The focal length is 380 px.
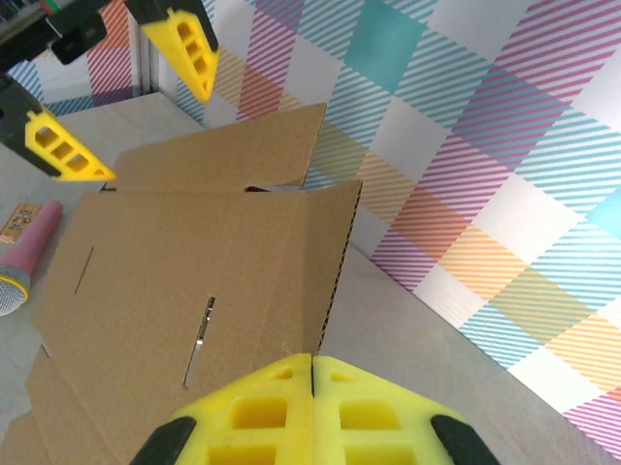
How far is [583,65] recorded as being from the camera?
1.180 feet

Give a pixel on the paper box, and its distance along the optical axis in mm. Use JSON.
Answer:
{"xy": [185, 263], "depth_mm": 185}

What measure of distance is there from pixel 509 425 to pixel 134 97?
0.922 m

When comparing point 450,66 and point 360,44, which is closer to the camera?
point 450,66

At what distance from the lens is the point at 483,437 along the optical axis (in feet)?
1.598

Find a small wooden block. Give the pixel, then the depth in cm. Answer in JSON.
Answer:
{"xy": [17, 221], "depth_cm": 49.5}

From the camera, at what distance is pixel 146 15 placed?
21.9 centimetres

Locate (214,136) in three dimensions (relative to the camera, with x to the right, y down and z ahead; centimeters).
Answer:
(-4.9, -5.3, 20.6)

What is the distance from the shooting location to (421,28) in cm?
43.7

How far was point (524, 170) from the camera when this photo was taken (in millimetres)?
433

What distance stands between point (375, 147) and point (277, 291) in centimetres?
44.9

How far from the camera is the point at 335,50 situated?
0.520m

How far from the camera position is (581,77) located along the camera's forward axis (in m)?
0.365

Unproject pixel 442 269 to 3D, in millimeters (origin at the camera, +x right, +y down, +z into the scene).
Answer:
(203, 53, 564)

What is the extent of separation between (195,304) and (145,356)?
0.044 metres

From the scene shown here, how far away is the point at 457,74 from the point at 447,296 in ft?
1.042

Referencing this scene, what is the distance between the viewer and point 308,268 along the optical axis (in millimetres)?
126

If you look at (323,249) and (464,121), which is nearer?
(323,249)

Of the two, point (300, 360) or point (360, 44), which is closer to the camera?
point (300, 360)
